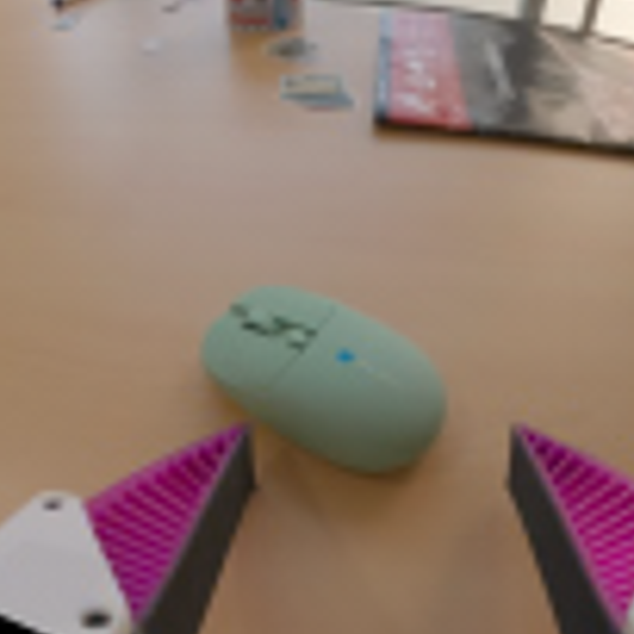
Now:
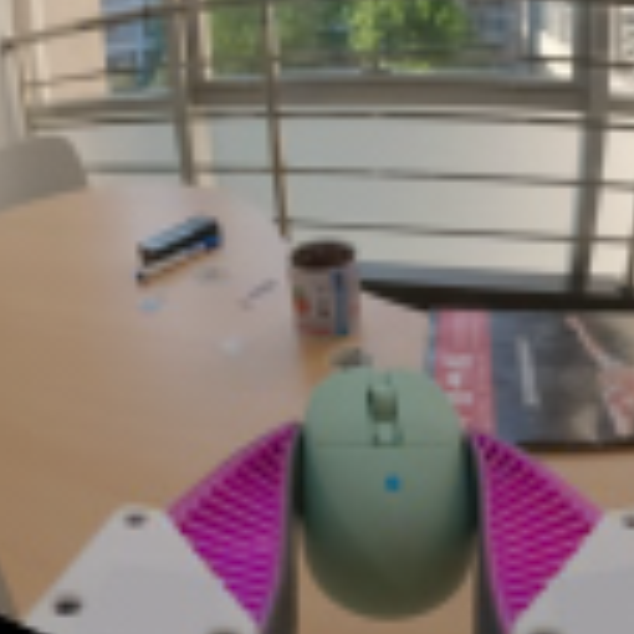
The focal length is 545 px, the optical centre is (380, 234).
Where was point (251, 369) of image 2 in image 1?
[174, 62]
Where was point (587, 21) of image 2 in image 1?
out of view
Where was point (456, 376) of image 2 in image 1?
[417, 63]
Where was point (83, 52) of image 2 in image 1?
out of view
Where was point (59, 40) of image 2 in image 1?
out of view
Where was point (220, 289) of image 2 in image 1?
[144, 2]
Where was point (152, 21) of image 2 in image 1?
out of view
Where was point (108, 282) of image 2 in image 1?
[22, 15]
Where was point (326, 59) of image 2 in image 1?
out of view
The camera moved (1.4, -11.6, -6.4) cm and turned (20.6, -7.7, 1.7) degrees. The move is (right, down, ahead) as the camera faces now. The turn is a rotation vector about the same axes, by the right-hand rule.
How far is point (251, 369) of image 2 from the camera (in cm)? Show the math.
In image 1: (174, 62)
Lens distortion: too large to triangulate
Estimated depth ≈ 52.8 cm
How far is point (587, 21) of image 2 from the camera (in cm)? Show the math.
In image 1: out of view, so can't triangulate
Estimated depth ≈ 160.4 cm
